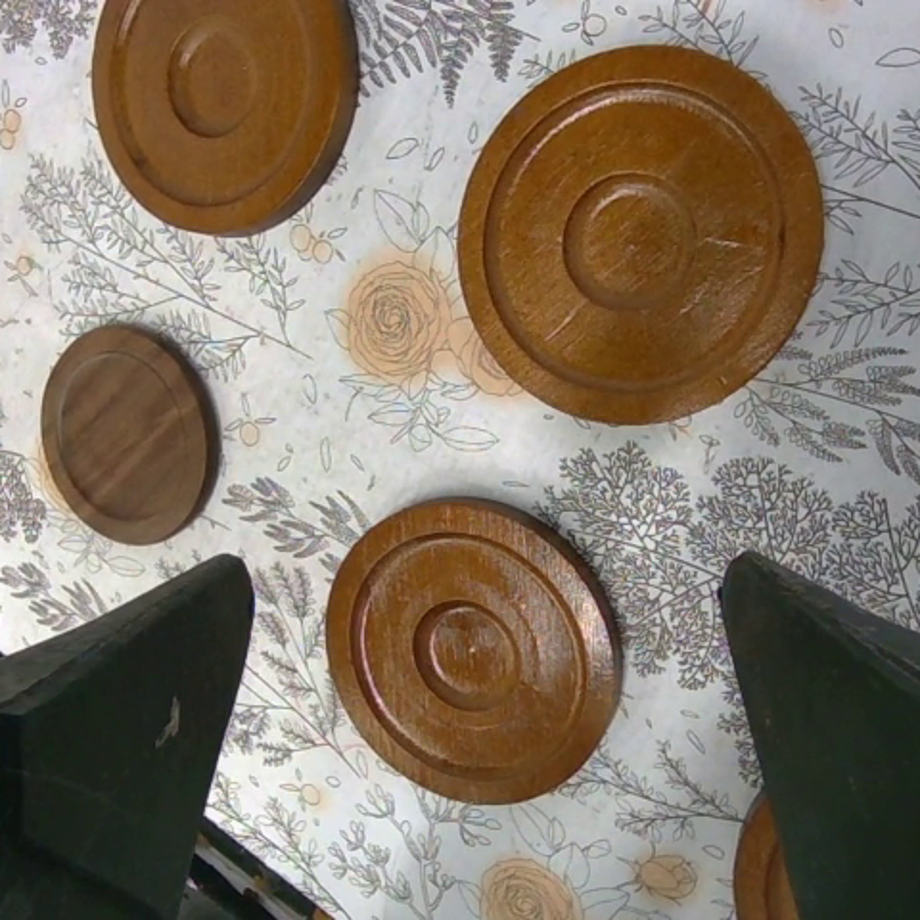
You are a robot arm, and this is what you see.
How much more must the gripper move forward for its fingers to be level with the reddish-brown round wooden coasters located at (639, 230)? approximately 0.133 meters
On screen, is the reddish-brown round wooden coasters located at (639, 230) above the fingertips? yes
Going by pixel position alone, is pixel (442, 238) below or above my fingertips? above
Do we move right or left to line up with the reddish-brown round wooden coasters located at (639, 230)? right
